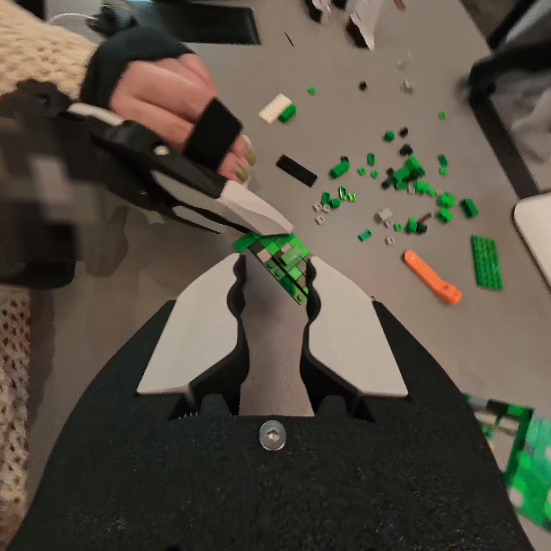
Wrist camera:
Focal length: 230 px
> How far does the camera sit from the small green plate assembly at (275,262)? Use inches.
Approximately 6.6 in.
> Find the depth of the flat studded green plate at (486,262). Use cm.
Approximately 27.4 cm.
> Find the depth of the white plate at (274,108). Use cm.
Approximately 28.3 cm.
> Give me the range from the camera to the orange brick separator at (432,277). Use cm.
Approximately 25.5 cm.
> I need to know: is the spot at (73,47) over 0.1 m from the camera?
Yes.
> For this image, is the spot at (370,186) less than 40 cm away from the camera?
Yes.
